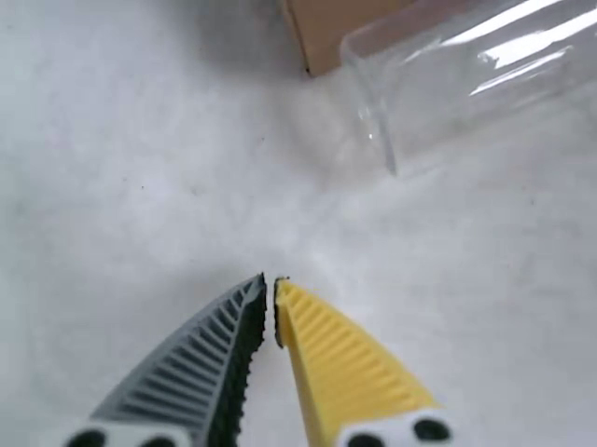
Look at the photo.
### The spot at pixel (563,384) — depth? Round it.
5 in

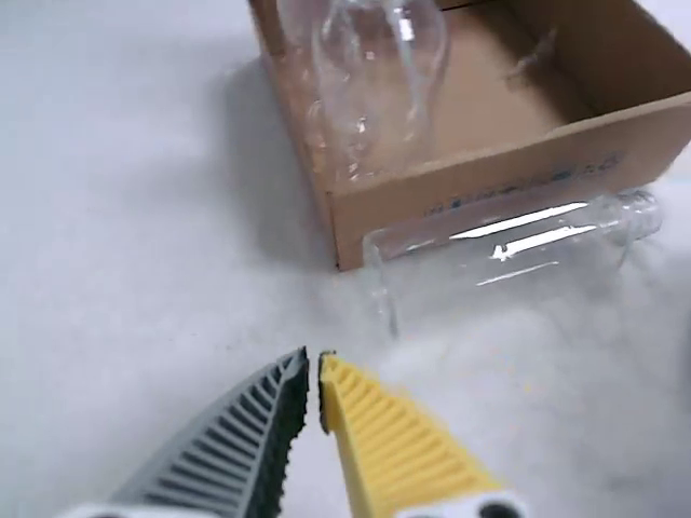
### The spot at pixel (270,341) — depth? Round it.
7 in

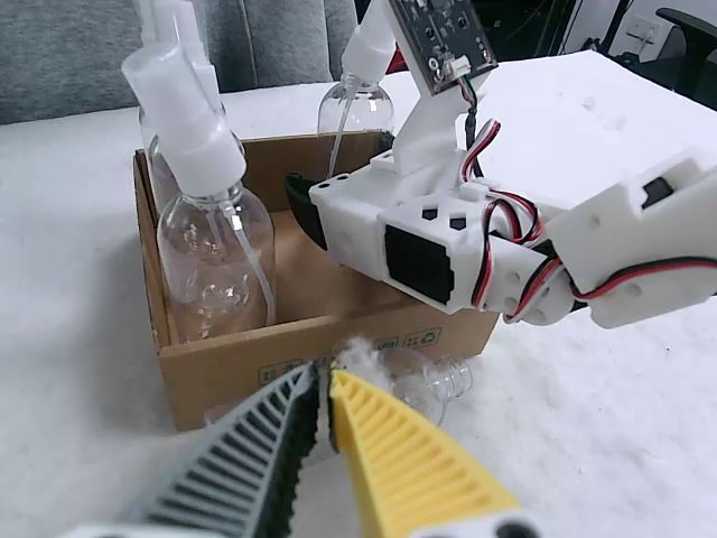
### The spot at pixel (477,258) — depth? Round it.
7 in

